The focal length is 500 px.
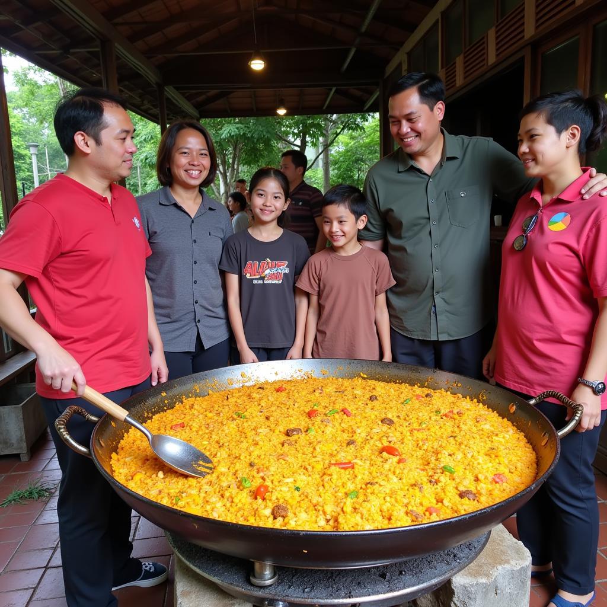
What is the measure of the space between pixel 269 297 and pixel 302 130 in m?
12.4

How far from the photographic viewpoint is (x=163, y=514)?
102 cm

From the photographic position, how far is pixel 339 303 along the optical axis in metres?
2.48

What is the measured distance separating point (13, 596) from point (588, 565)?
2.40 meters

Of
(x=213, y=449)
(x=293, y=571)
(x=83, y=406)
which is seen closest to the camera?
(x=293, y=571)

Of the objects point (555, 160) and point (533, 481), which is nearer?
point (533, 481)

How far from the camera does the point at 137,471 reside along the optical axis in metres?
1.36

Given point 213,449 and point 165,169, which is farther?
point 165,169

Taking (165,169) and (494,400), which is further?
(165,169)

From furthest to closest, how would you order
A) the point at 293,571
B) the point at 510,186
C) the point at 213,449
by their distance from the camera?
the point at 510,186, the point at 213,449, the point at 293,571

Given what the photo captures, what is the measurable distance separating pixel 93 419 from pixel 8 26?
4.10m

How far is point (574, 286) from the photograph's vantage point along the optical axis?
1.72m

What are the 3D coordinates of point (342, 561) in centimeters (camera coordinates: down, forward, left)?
(50, 98, -8)

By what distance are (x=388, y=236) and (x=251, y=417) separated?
125cm

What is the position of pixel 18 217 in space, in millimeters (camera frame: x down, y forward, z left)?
(-264, 1539, 871)

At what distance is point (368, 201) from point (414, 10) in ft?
16.0

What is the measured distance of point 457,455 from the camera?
1381 mm

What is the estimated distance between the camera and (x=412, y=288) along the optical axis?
95.0 inches

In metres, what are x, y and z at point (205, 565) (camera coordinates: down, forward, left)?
(0.64, 1.24, 0.24)

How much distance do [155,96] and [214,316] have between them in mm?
8042

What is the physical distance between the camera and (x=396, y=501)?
3.81 feet

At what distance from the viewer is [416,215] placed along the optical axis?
2.35m

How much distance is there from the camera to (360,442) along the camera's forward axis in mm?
1480
